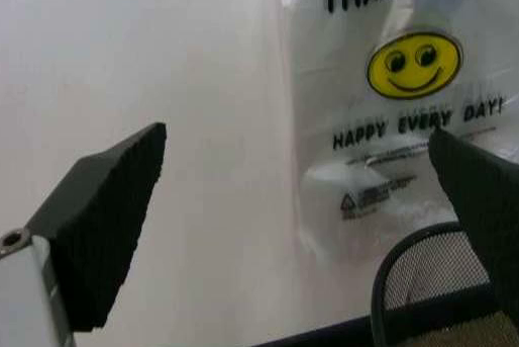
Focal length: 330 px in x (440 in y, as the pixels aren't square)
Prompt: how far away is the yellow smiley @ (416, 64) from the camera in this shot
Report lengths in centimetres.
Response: Estimated at 39.5 centimetres.

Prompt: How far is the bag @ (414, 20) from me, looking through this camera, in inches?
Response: 15.1 inches from the camera.

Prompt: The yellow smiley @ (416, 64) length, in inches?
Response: 4.4 inches, roughly.

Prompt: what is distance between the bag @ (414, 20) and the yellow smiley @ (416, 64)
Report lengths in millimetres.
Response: Roughly 39 millimetres in a straight line.

